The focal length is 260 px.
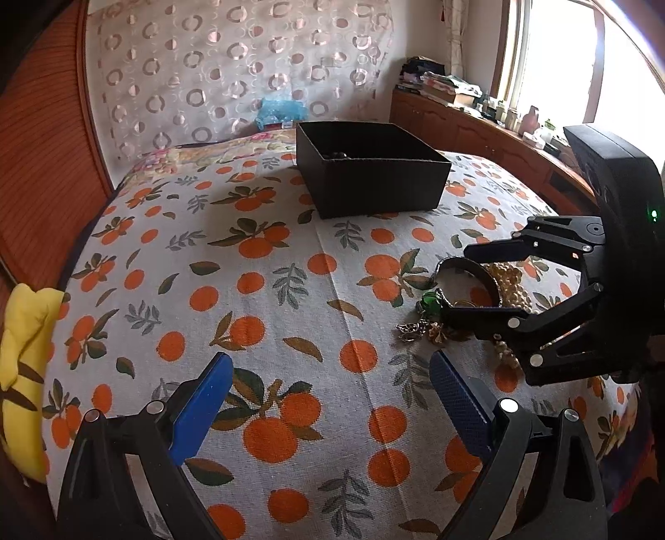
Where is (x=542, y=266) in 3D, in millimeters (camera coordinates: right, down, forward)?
(227, -17, 207)

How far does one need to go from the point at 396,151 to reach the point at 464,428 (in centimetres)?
30.9

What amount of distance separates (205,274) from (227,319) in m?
0.05

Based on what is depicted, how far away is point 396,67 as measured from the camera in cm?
154.6

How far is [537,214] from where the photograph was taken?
286 millimetres

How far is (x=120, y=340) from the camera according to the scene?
12.8 centimetres

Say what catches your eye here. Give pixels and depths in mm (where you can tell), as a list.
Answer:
- patterned curtain (233, 71)
- black box (374, 183): 202 mm
- yellow cloth (21, 374)

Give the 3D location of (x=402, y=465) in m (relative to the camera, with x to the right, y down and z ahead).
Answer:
(0.035, 0.091, 0.100)

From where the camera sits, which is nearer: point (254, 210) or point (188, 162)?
point (254, 210)

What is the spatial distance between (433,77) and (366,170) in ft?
6.11

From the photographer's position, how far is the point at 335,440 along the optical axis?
0.11 metres

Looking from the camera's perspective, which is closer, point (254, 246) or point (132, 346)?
point (132, 346)

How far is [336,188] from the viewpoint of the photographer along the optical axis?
197 millimetres

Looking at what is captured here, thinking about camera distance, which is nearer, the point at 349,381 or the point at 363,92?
the point at 349,381

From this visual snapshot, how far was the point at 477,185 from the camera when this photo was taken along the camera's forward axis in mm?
312

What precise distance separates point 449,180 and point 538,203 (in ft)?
0.64

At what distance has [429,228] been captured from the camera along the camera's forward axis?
0.23 m

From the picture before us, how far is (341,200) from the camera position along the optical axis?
207mm
